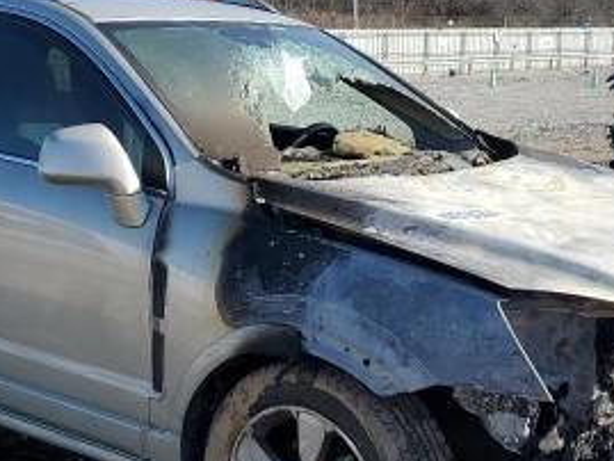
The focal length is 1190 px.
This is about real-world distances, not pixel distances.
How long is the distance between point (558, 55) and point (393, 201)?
48391mm

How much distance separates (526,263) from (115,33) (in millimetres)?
1761

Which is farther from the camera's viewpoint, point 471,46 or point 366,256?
point 471,46

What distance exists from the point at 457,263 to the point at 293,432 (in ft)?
2.52

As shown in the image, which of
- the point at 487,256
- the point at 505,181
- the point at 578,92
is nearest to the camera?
the point at 487,256

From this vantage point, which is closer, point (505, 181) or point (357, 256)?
point (357, 256)

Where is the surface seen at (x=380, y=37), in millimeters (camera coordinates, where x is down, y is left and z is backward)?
(-6669, -2512, -42120)

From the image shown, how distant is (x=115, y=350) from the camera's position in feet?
12.9

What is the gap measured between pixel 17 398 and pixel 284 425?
1166mm

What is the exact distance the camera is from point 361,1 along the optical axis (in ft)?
232

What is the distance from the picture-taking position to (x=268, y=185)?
3.73 metres

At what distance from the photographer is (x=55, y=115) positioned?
426cm

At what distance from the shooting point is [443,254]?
3.41 meters

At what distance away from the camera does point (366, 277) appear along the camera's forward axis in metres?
3.43

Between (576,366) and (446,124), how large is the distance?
195 centimetres

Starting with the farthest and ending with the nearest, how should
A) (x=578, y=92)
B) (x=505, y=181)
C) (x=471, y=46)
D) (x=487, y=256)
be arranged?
1. (x=471, y=46)
2. (x=578, y=92)
3. (x=505, y=181)
4. (x=487, y=256)

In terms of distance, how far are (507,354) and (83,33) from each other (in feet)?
6.48

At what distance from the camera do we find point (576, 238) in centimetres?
364

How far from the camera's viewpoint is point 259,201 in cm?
370

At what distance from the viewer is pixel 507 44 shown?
158ft

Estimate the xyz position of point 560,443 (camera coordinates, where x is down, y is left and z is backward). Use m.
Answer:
(0.57, -0.68, -3.20)

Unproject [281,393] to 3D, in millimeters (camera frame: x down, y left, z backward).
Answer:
(483, 74, -3513)

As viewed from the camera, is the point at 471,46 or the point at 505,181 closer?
the point at 505,181
